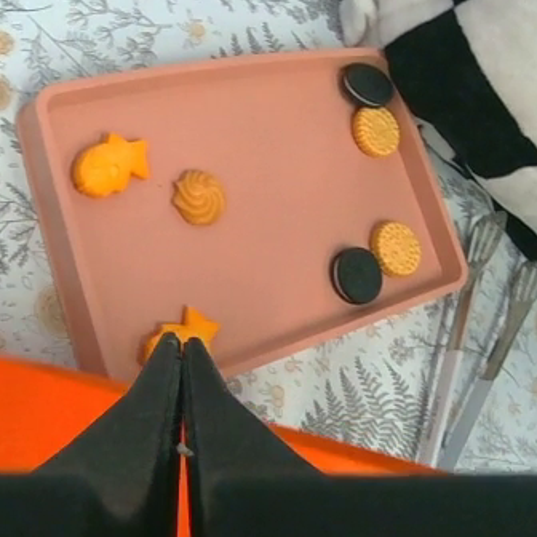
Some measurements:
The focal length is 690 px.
The real-world length of the fish-shaped cookie at pixel x=114, y=160 comes to approximately two inches.
Taking depth into account, the tray at pixel x=240, y=119 and the round orange cookie at pixel x=397, y=248 are seven inches apart.
